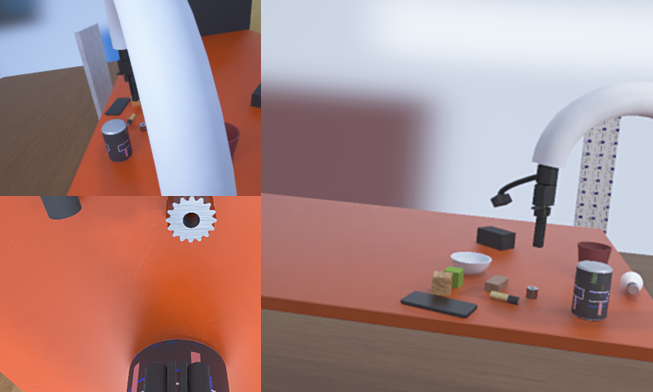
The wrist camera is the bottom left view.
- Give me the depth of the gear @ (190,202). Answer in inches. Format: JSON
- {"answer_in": 7}
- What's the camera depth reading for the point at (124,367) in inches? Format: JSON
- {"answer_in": 12}
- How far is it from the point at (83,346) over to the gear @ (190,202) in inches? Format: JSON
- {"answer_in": 6}
